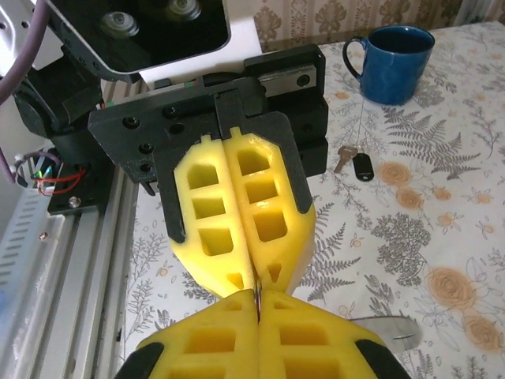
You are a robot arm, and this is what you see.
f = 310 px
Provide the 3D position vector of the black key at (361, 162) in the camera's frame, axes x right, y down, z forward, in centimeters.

(13.7, -3.5, 39.4)

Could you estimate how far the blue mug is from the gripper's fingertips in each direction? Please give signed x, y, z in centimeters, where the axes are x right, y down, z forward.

(20.0, -18.6, 34.2)

